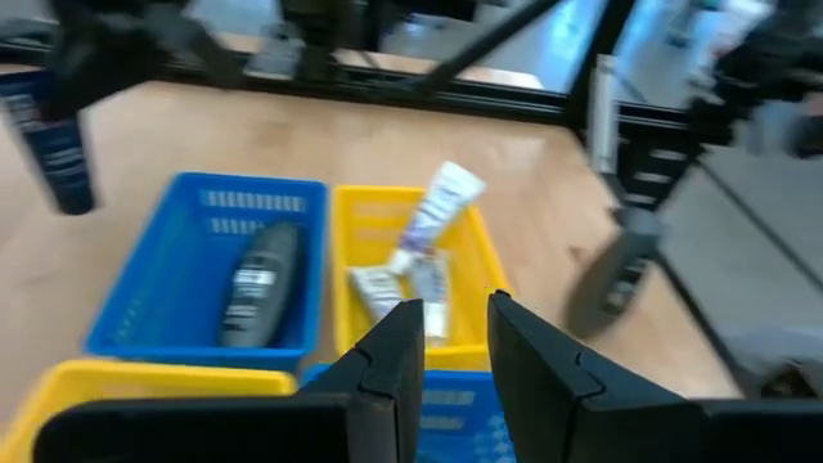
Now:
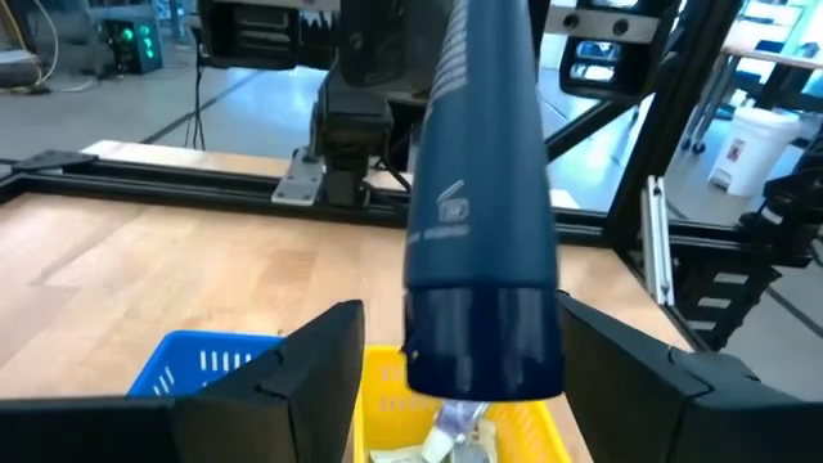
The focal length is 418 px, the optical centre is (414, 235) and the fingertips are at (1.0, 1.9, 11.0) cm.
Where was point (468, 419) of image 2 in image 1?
[423, 240]
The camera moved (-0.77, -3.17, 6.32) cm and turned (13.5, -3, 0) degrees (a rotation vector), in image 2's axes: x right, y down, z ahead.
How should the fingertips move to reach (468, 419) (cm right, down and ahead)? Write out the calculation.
Match in image 1: (423, 240)
Lens distortion: small
Without the rotation = (423, 240) rotated by (-13.5, 3, 0) degrees = (446, 341)
Disparity in y = 341 - 419 = -78 px
Pixels from centre = 341 - 235 = 106 px
Depth = (focal length * move down - pixels from centre * move ahead) / disparity = (418 * (-3.17) - 106 * 6.32) / (-78) = (-1325.06 - 669.92) / (-78) = -1994.98 / (-78) = 25.6 cm
Right of the camera = (x - centre x) * depth / focal length = (468 - 414) * 25.6 / 418 = 3.3 cm
Down from the camera = (y - centre y) * depth / focal length = (419 - 235) * 25.6 / 418 = 11.3 cm
Offset = (right, down, depth) - fingertips = (3.3, 11.3, 25.6) - (1.0, 1.9, 11.0) = (2.3, 9.4, 14.6) cm
If I closed now, would that point be between the fingertips? no
